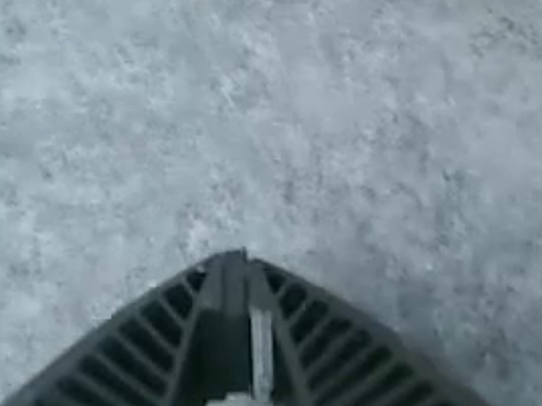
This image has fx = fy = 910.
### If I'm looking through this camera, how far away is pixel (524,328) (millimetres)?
200mm.

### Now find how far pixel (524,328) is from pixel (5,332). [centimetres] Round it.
Close to 11cm.

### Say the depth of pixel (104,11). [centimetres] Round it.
About 24cm.

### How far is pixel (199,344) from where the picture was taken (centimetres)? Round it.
Around 12cm.

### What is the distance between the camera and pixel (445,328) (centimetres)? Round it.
The camera is 20cm from pixel (445,328).

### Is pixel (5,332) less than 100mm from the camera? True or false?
False.

